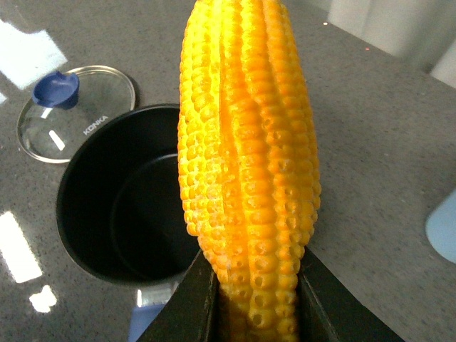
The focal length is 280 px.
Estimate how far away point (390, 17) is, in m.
0.377
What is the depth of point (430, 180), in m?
0.302
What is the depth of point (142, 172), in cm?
33.3
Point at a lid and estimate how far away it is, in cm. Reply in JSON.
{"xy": [72, 102], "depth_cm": 35.1}
